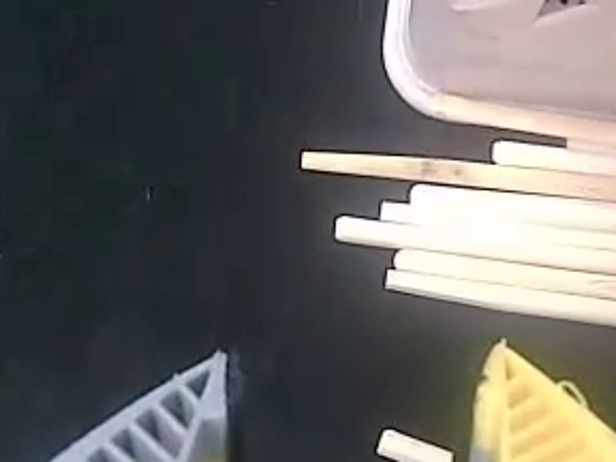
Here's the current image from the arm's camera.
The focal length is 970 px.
Operator: Point (570, 127) is how far from point (172, 9)?
(a) 4 inches
(b) 8 inches
(c) 6 inches
(d) 12 inches
Robot: (a) 4 inches
Operator: What depth does the camera see point (473, 208) at?
(a) 4 inches
(b) 3 inches
(c) 9 inches
(d) 6 inches
Robot: (c) 9 inches
Operator: Find the distance between point (495, 332) and the camera.
(a) 4 inches
(b) 8 inches
Robot: (b) 8 inches
Operator: Estimate depth: point (172, 9).
(a) 9 inches
(b) 6 inches
Robot: (a) 9 inches
